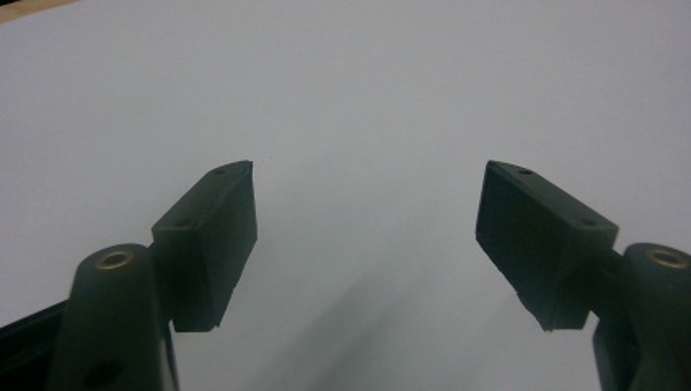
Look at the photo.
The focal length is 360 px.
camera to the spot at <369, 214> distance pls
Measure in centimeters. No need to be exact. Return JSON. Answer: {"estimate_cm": 16}
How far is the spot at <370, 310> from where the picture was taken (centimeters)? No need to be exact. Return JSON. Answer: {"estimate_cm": 14}
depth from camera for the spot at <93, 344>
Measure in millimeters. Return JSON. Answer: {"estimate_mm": 51}
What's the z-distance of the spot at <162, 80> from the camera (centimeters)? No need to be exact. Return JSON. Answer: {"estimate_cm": 22}
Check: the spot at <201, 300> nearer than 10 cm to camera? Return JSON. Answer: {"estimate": true}
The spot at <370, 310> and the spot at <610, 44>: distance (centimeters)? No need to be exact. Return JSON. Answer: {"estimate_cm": 27}
